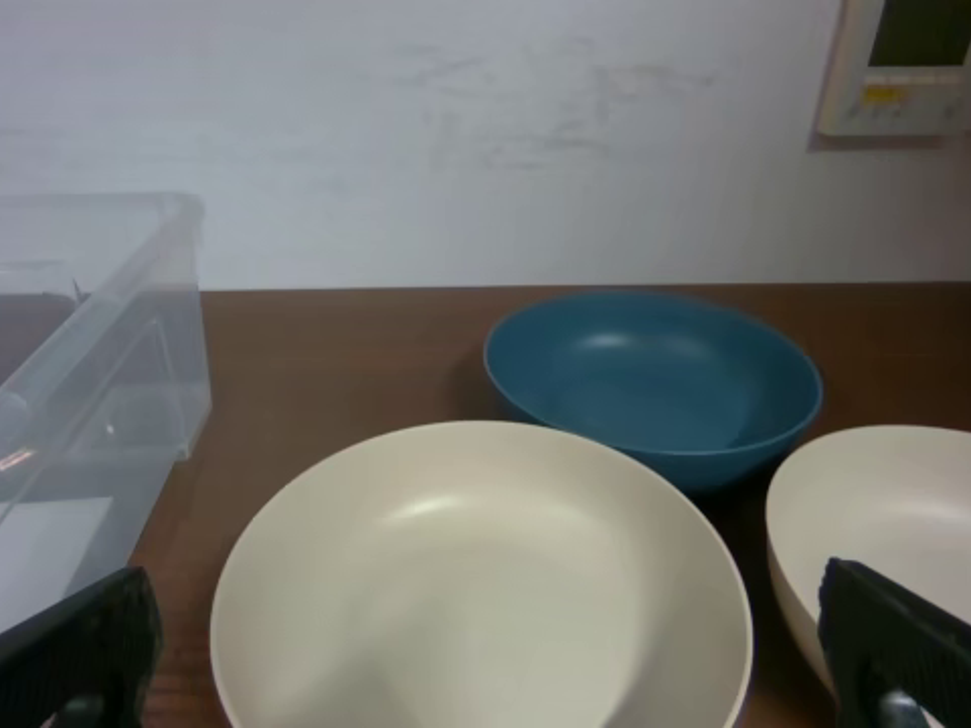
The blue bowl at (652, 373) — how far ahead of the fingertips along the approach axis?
36.1 cm more.
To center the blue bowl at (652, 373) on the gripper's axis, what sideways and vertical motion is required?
Move the gripper 12.8 cm right and 13.5 cm down.
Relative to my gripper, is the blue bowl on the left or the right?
Looks like right.
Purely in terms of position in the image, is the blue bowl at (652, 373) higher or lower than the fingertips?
In the image, the blue bowl at (652, 373) appears higher than the fingertips.
